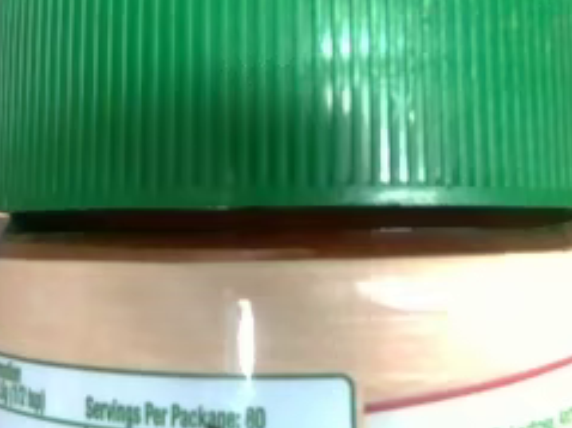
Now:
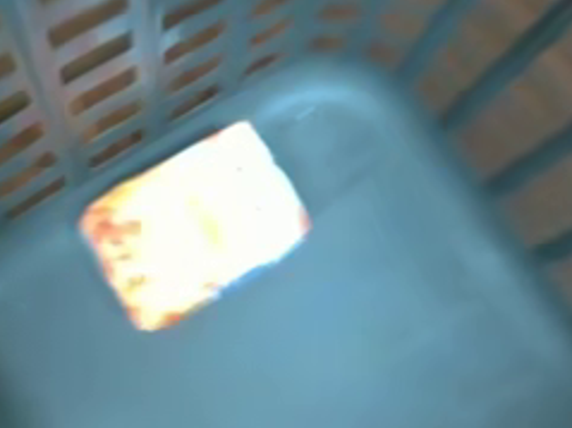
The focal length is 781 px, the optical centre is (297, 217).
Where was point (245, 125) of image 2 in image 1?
hidden
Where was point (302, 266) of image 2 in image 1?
hidden
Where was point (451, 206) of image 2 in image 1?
hidden
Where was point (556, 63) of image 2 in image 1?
hidden
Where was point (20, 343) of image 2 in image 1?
out of view
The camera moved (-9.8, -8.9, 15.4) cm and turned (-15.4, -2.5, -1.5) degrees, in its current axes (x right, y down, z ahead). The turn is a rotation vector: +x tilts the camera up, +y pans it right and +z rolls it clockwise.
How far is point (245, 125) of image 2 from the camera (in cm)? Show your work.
In image 1: hidden, so can't triangulate
Depth ≈ 33.4 cm
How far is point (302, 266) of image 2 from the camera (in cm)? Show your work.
In image 1: hidden, so can't triangulate
Depth ≈ 33.2 cm
